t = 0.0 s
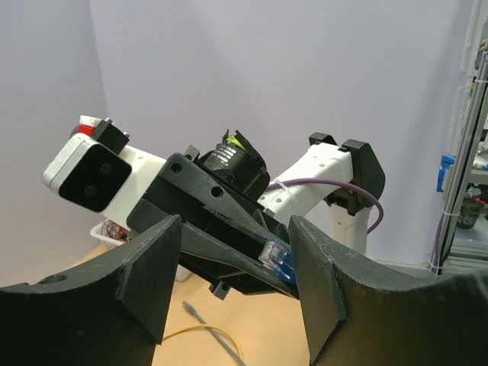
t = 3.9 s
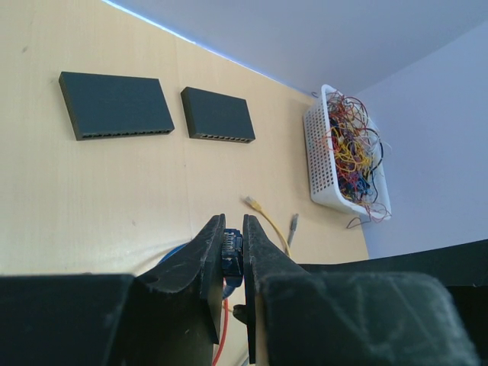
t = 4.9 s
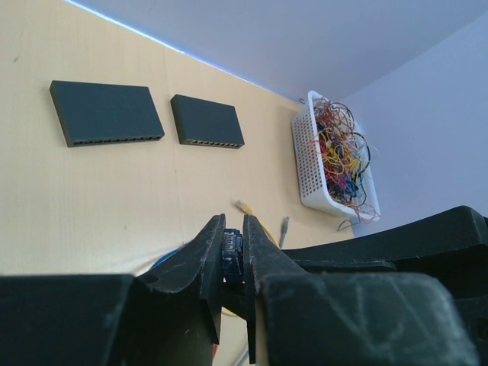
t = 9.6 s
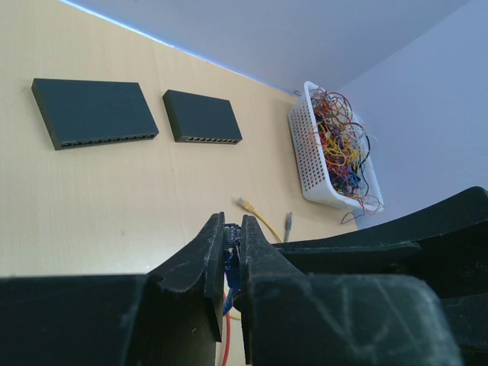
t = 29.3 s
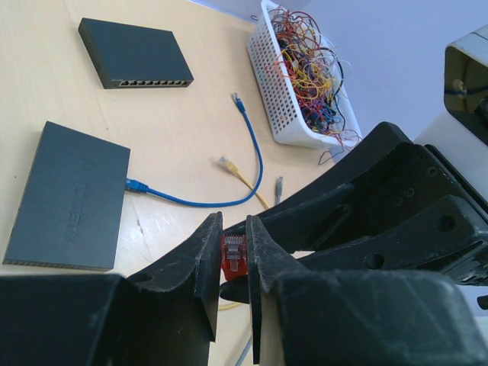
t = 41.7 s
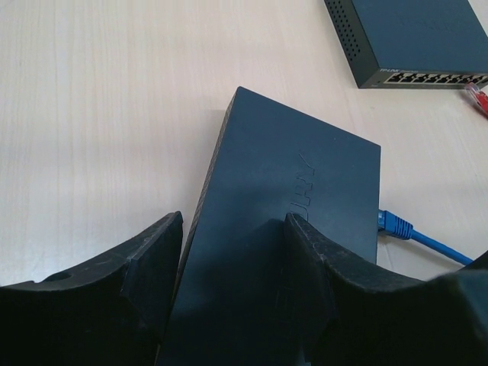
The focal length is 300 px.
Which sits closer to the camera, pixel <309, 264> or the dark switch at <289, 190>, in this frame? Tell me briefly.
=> Pixel <309, 264>.
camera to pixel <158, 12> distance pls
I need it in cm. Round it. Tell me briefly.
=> 20 cm or so.
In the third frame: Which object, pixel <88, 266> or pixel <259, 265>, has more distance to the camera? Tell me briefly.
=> pixel <88, 266>
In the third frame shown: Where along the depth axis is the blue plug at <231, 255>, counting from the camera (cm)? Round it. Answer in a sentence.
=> The blue plug at <231, 255> sits about 13 cm away.
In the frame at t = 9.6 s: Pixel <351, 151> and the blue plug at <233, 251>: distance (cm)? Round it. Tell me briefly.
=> Around 73 cm.
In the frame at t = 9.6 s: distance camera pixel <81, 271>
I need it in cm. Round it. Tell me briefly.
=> Looks like 38 cm.
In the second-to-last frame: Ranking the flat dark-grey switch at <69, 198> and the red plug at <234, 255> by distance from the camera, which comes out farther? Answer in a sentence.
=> The farther one is the flat dark-grey switch.
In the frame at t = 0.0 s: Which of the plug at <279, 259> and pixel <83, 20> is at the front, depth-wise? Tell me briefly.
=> The plug at <279, 259>, I think.
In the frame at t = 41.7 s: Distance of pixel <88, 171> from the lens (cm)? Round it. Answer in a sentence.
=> It's about 15 cm away.
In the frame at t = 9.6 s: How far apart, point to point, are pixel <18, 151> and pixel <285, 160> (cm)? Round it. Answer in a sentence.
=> I get 56 cm.
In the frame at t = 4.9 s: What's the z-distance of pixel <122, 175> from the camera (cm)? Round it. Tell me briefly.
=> Approximately 49 cm.
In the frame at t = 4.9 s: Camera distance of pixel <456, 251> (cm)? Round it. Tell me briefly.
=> About 12 cm from the camera.
